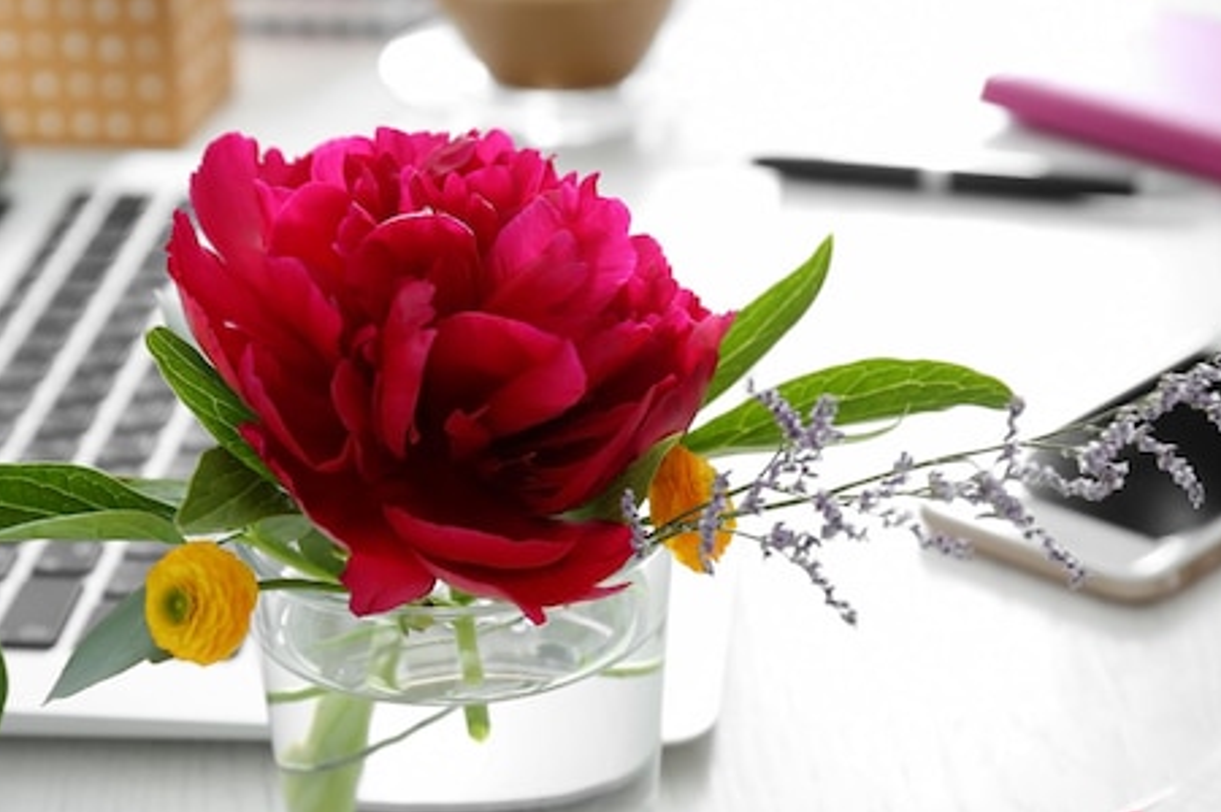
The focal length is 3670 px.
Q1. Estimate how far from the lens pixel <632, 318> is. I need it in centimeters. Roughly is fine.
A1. 78 centimeters

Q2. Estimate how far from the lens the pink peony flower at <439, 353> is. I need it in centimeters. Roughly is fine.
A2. 76 centimeters

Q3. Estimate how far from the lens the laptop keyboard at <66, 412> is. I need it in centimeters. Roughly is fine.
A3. 115 centimeters

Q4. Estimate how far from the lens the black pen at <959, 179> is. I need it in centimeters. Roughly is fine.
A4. 138 centimeters

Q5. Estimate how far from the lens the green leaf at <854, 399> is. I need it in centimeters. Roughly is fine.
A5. 83 centimeters

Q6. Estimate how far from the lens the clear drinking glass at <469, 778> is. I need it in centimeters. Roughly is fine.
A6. 85 centimeters

